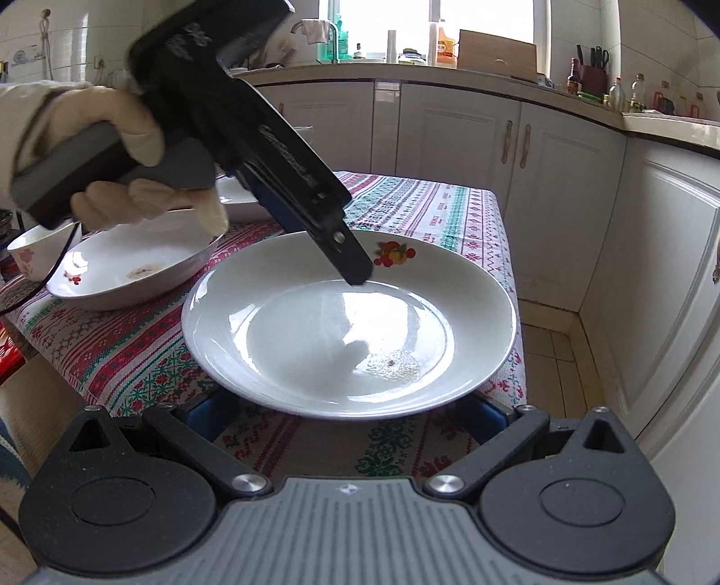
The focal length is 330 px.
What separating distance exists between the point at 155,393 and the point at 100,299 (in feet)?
0.301

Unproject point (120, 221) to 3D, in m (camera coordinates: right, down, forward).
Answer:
(-0.130, -0.051, 0.155)

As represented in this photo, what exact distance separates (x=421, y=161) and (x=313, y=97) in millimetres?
438

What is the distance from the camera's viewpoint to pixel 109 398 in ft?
0.494

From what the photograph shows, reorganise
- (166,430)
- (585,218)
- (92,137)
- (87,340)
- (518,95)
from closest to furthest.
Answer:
1. (166,430)
2. (92,137)
3. (87,340)
4. (518,95)
5. (585,218)

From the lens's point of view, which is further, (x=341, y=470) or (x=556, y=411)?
(x=556, y=411)

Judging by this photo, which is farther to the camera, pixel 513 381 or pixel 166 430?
pixel 513 381

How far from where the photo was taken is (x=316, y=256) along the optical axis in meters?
0.207

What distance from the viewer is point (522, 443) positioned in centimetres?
6.8

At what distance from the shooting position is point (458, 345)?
158mm

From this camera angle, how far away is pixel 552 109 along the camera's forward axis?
0.740 meters

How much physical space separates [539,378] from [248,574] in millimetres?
1105

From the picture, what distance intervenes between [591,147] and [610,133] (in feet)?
0.308

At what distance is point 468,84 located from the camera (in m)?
0.784

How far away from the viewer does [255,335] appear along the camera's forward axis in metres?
0.163

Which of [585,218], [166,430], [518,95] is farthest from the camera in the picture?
[585,218]

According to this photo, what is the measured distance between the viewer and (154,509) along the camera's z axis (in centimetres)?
4.4

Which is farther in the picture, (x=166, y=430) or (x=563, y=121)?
(x=563, y=121)

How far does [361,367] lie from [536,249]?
109.2cm

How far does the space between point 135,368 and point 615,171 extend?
48.51 inches

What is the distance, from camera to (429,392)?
139mm

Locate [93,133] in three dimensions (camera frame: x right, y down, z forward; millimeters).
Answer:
(-138, -96, 124)

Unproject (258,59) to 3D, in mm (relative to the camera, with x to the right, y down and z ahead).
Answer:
(-473, -1325, 1361)
